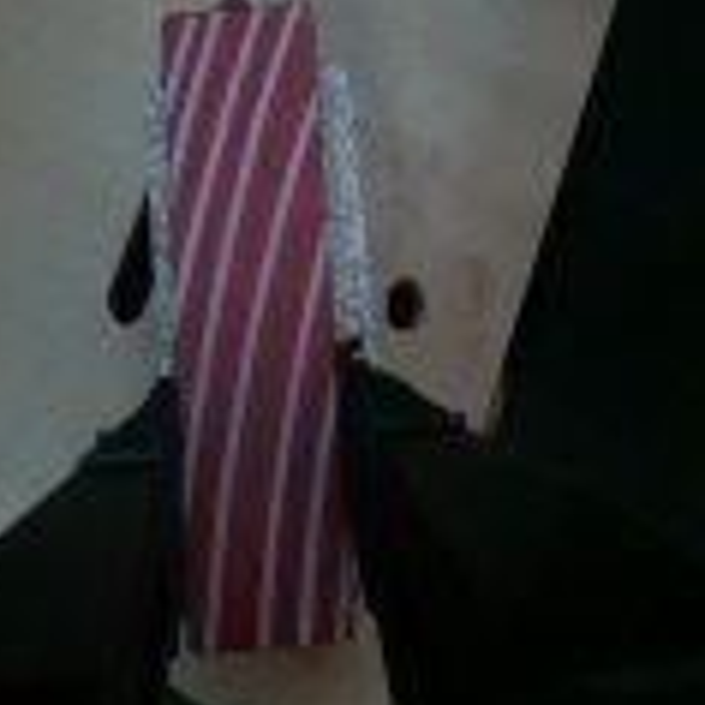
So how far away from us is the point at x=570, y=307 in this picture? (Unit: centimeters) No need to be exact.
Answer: 33 cm
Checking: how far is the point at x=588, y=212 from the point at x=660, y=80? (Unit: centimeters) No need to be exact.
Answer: 4 cm
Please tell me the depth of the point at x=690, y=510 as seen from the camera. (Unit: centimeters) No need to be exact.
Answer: 33 cm
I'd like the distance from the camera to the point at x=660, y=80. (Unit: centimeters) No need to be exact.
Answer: 33 cm
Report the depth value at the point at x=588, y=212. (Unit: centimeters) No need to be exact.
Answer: 33 cm
